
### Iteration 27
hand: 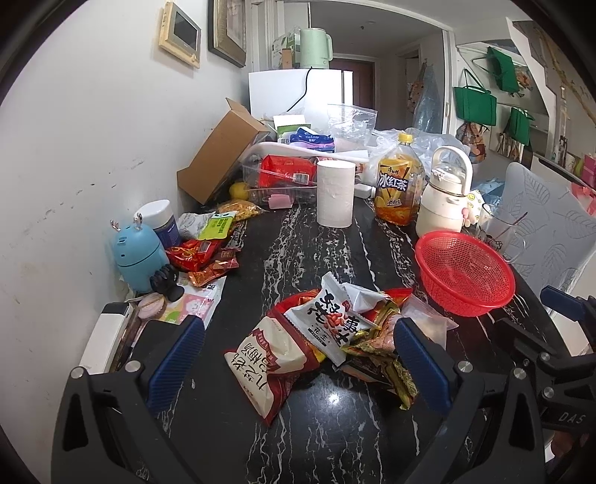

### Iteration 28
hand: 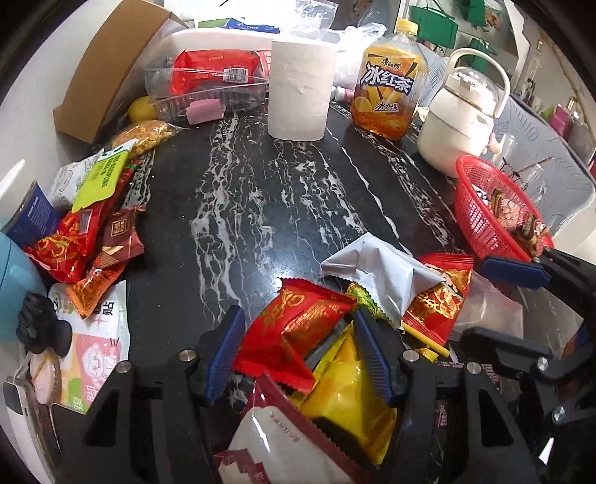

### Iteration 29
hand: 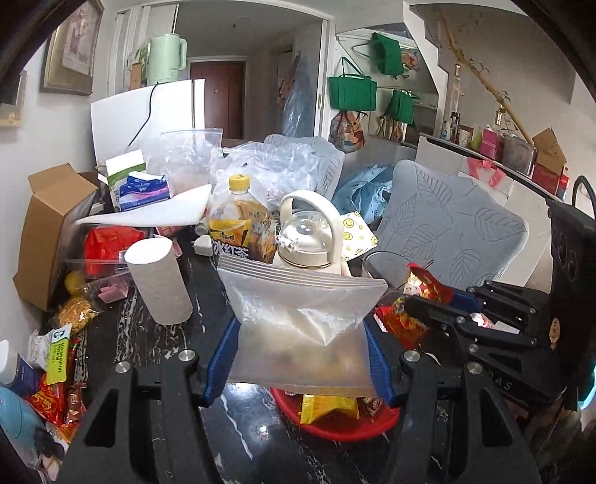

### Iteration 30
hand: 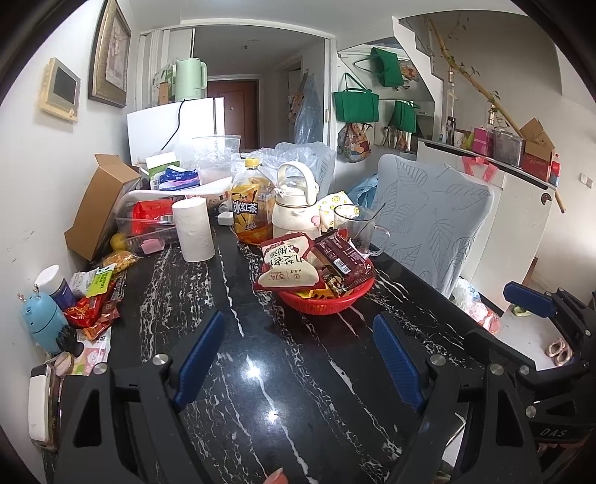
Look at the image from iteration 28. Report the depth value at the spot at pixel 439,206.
The spot at pixel 439,206 appears at a camera distance of 226 mm.

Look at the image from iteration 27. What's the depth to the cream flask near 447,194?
The distance between the lens and the cream flask near 447,194 is 328 mm.

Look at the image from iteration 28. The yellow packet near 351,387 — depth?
From where the picture was taken, the yellow packet near 351,387 is about 91 mm away.

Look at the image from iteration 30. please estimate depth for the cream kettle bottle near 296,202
The distance between the lens and the cream kettle bottle near 296,202 is 414 mm.

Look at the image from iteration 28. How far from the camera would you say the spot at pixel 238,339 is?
The z-distance from the camera to the spot at pixel 238,339 is 102 mm.

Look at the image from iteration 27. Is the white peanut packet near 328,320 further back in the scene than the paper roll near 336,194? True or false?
False.

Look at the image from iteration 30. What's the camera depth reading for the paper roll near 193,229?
Measured from the camera, the paper roll near 193,229 is 434 mm away.

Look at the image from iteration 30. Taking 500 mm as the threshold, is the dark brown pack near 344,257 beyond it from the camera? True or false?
False.

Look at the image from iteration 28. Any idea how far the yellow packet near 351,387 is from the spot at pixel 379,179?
Straight-line distance, the yellow packet near 351,387 to the spot at pixel 379,179: 217 mm.

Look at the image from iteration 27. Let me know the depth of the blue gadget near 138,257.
The blue gadget near 138,257 has a depth from the camera of 269 mm.

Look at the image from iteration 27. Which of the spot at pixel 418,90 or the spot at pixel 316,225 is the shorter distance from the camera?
Comparing the spot at pixel 418,90 and the spot at pixel 316,225, the smaller distance from the camera belongs to the spot at pixel 316,225.

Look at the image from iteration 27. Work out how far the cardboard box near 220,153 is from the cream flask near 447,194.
The actual distance between the cardboard box near 220,153 and the cream flask near 447,194 is close to 476 mm.

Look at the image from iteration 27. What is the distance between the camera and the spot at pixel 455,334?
The z-distance from the camera to the spot at pixel 455,334 is 238 mm.

